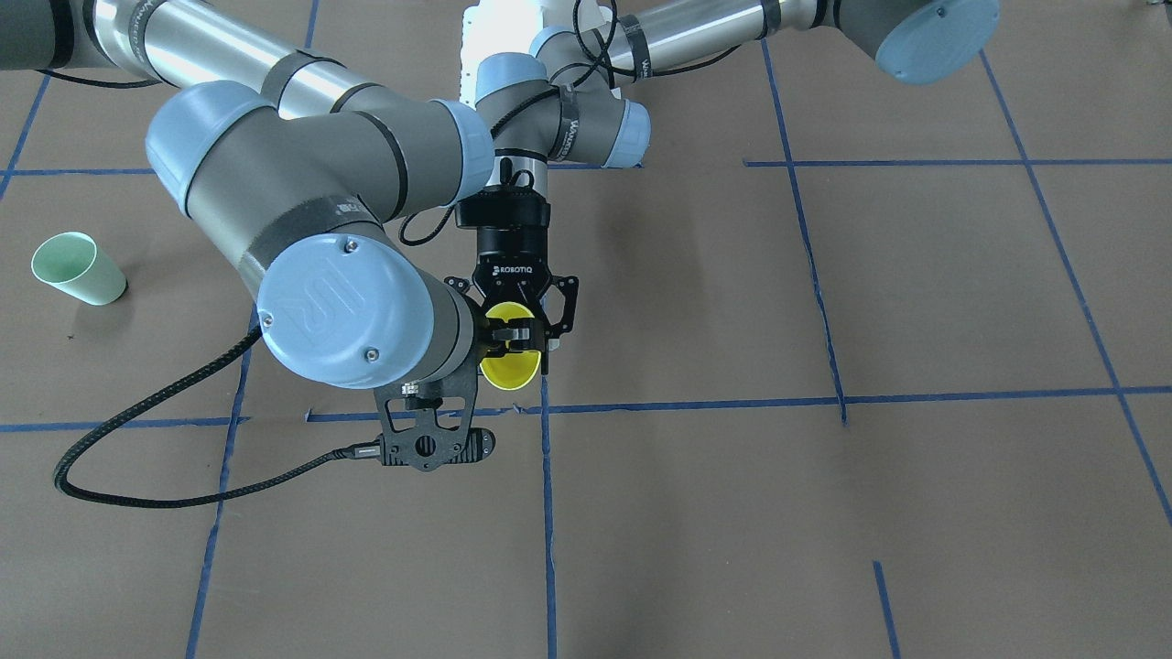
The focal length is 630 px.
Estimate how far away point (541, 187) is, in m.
0.653
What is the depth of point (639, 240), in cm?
95.1
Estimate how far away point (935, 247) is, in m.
0.966
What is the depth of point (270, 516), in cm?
76.3
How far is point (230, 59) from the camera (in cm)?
48.2
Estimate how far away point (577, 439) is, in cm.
81.7
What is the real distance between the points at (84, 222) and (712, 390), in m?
0.935
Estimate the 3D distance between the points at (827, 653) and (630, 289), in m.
0.517
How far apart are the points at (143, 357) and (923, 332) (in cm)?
107.8
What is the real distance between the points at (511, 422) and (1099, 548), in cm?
75.6
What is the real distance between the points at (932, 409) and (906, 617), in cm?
27.2
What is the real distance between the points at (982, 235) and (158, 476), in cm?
120.2
